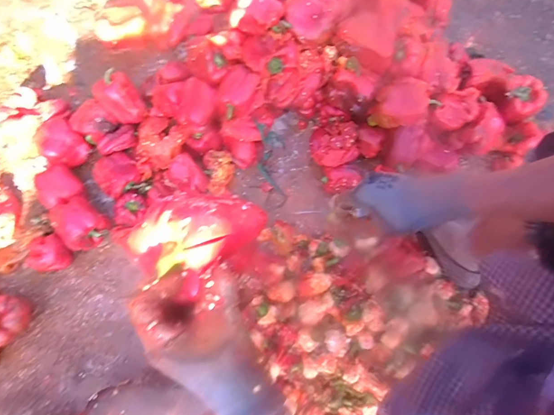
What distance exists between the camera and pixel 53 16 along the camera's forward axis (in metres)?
0.986

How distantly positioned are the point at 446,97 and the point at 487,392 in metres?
0.596

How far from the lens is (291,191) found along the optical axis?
83.3 cm

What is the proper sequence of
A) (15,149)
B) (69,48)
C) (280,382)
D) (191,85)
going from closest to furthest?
(280,382), (191,85), (15,149), (69,48)

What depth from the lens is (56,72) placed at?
93.2 cm

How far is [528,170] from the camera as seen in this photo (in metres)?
0.344

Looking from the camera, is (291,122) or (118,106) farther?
(291,122)

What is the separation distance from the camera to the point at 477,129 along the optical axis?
759mm

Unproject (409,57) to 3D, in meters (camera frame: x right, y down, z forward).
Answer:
(0.287, -0.326, 0.768)

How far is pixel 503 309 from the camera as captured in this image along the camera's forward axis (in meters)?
0.476

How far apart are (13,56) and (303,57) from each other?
30.23 inches

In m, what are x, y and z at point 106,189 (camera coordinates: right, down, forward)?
(-0.385, -0.040, 0.804)

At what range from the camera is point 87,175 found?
0.831m

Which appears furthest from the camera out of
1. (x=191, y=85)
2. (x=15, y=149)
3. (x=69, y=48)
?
(x=69, y=48)

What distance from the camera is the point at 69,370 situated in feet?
2.384

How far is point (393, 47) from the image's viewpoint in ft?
2.455

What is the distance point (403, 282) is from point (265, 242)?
0.296m

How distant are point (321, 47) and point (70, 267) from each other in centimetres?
73.0

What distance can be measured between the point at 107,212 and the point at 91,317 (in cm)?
23.6

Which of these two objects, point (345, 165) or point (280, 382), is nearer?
point (280, 382)

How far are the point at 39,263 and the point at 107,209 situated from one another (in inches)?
7.01

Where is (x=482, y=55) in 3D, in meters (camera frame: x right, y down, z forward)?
(0.545, -0.403, 0.939)

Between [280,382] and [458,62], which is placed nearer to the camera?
[280,382]
